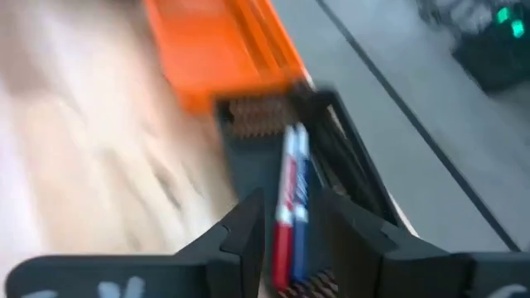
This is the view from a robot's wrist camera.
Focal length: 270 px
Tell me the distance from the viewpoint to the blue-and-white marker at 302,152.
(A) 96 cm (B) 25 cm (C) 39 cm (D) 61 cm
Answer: B
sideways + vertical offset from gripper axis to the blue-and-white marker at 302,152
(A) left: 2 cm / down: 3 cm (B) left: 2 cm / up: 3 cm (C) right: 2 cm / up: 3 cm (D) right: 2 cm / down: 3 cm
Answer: D
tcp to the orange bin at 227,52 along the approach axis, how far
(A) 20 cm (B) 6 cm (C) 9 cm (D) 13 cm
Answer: A
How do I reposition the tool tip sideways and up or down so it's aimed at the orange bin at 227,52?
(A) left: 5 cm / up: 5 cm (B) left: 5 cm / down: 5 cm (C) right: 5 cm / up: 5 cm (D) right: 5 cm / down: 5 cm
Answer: A
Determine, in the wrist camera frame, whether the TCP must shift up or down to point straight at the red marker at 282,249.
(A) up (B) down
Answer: B
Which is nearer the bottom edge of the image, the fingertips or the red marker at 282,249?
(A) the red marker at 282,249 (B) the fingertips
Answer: A
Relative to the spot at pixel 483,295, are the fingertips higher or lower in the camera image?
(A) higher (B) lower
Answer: A
